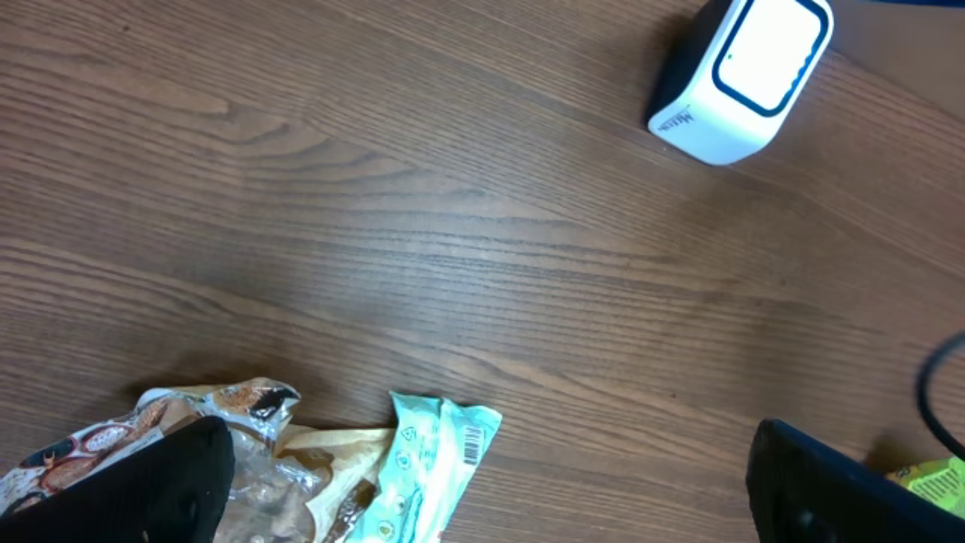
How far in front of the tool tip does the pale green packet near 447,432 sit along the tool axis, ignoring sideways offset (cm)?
17.6

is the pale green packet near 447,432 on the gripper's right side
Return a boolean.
false

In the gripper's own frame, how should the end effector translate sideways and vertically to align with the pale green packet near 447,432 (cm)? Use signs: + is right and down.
-2.6, +16.7

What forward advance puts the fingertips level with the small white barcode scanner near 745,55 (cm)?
32.9

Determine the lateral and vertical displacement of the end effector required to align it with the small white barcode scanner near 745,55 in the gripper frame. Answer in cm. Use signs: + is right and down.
+19.5, -5.9

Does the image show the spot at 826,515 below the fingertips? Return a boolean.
true

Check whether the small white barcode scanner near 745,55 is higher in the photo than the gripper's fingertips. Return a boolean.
true

